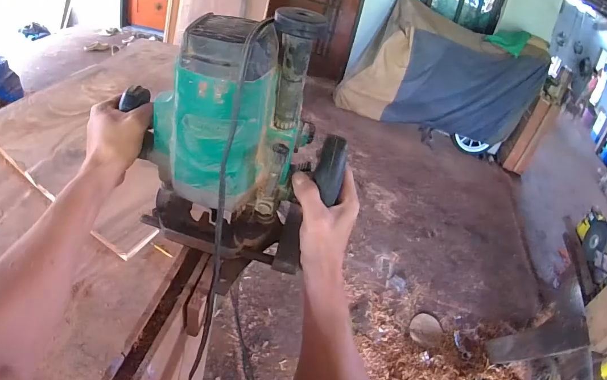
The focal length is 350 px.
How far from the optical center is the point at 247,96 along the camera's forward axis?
0.29m

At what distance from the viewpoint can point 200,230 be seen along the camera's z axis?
0.41 m

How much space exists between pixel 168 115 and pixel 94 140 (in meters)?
0.09

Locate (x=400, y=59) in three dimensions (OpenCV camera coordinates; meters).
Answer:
(0.884, -1.062, 2.780)

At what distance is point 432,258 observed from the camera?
2.28 meters

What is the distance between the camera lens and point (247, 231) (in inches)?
16.19

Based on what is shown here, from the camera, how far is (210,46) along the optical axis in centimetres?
26.6

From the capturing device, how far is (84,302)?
0.67 m

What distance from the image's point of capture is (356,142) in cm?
308.8

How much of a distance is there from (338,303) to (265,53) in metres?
0.27

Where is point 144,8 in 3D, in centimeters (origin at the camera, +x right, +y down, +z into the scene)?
(-188.3, -228.7, 361.8)

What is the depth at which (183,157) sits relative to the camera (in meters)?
0.33

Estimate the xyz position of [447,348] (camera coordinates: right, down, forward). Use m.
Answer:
(0.911, 0.918, 1.803)

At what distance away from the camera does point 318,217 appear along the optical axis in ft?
1.18
